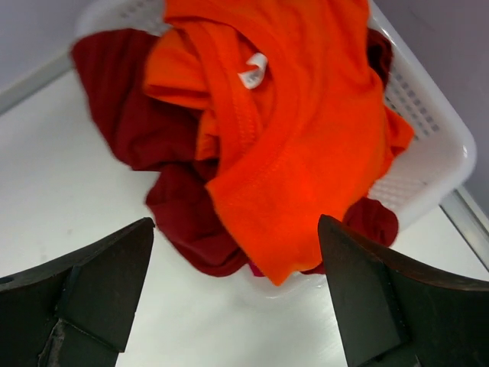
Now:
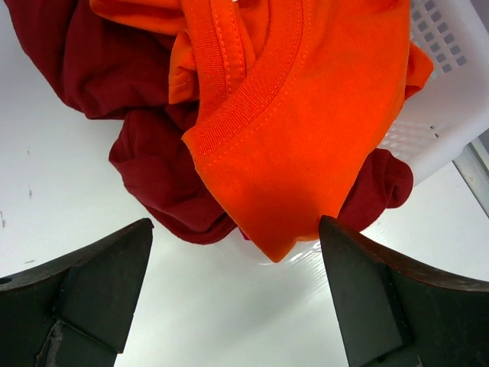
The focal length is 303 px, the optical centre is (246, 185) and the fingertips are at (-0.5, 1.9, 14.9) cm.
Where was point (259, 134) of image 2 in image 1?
[265, 185]
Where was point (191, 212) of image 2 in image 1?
[209, 247]
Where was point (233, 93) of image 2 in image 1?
[246, 153]
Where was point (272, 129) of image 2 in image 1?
[275, 181]
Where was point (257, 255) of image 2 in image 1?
[265, 289]
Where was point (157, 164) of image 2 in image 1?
[184, 206]
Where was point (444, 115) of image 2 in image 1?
[426, 171]
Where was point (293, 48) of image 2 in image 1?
[292, 121]
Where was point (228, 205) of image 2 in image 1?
[239, 237]
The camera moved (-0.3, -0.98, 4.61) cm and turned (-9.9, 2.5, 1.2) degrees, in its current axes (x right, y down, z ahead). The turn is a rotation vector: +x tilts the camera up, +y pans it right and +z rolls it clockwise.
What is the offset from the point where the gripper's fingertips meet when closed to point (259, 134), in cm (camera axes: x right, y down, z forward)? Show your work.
Match in image 1: (265, 185)
Lens distortion: small
With the camera's turn undone = (265, 185) rotated by (9.9, -2.5, -1.2) degrees = (251, 132)
Parallax in x = 251 - 259 = -8 px, too small to triangulate
Depth by eye ≈ 15.4 cm
Right of the camera = (x - centre x) · depth / focal length = (259 - 246) · 15.4 / 303 = 0.7 cm
Down from the camera = (y - centre y) · depth / focal length = (134 - 185) · 15.4 / 303 = -2.6 cm
Offset = (right, down, depth) - fingertips = (0.7, -2.6, 15.4) - (-0.5, 1.9, 14.9) = (1.2, -4.5, 0.5) cm
Would closing now pinch that exact spot? no
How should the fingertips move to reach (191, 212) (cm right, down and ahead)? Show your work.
Match in image 1: (209, 247)
Lens distortion: small
With the camera's turn undone = (209, 247) rotated by (9.9, -2.5, -1.2) degrees = (197, 195)
Parallax in y = 195 - 212 = -17 px
Pixels from centre = 195 - 185 = 10 px
Depth = (focal length · move down - pixels from centre · move ahead) / parallax = (303 · (-0.98) - 10 · 4.61) / (-17) = (-296.94 - 46.1) / (-17) = -343.04 / (-17) = 20.2 cm
Right of the camera = (x - centre x) · depth / focal length = (191 - 246) · 20.2 / 303 = -3.7 cm
Down from the camera = (y - centre y) · depth / focal length = (212 - 185) · 20.2 / 303 = 1.8 cm
Offset = (right, down, depth) - fingertips = (-3.7, 1.8, 20.2) - (-0.5, 1.9, 14.9) = (-3.2, -0.1, 5.3) cm
Would closing now pinch that exact spot? no
